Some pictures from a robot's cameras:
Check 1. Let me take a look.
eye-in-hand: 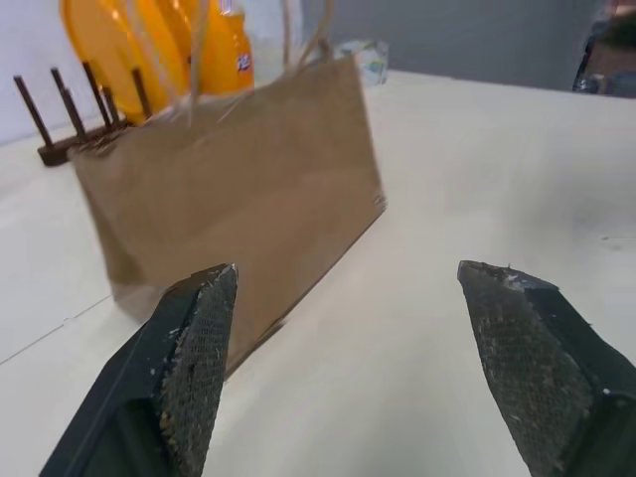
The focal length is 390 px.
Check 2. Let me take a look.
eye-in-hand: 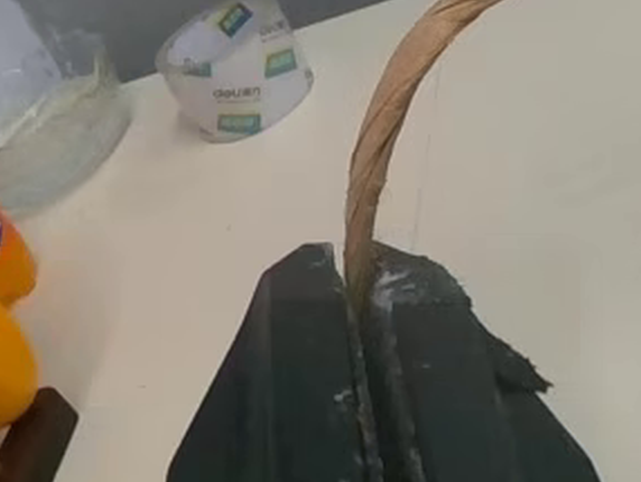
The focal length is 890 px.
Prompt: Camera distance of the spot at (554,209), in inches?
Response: 15.5 inches.

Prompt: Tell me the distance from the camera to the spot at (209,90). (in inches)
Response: 21.3 inches.

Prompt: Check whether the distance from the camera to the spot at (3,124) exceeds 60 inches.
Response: No.

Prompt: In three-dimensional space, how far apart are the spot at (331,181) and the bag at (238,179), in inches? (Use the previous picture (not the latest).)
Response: 3.1 inches.

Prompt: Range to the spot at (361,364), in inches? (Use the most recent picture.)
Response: 3.0 inches.

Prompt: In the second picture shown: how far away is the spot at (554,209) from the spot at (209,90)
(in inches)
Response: 9.4 inches.

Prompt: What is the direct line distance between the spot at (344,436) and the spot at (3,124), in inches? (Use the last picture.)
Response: 25.5 inches.

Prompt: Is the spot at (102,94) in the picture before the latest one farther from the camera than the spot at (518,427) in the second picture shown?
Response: Yes.

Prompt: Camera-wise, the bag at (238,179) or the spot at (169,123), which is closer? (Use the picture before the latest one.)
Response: The spot at (169,123).

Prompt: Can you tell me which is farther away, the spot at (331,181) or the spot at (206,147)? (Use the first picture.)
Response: The spot at (331,181).

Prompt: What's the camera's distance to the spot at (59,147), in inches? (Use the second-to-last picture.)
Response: 17.2 inches.

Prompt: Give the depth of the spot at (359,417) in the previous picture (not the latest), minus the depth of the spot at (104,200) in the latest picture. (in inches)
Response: -15.5 inches.

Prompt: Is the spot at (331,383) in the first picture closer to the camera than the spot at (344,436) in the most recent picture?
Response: No.

